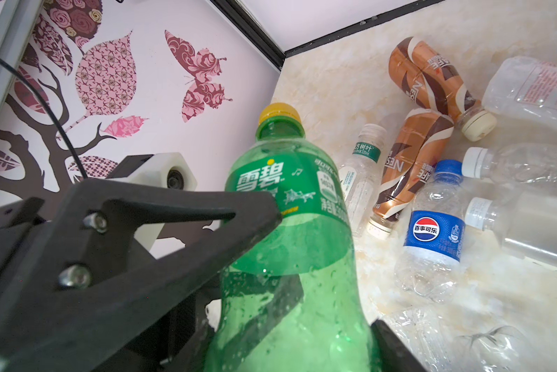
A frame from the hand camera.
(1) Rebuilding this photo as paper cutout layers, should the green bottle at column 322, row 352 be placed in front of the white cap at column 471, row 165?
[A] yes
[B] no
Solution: [A]
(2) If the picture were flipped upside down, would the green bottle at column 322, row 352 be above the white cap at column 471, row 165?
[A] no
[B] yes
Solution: [B]
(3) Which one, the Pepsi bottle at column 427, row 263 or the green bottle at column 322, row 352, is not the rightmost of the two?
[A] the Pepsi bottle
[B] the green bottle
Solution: [B]
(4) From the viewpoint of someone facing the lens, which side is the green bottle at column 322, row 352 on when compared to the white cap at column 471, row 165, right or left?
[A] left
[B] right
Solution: [B]
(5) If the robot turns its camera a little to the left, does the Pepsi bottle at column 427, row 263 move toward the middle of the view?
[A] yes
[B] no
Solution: [B]
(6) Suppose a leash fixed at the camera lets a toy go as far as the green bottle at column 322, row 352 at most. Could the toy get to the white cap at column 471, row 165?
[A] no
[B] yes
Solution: [A]
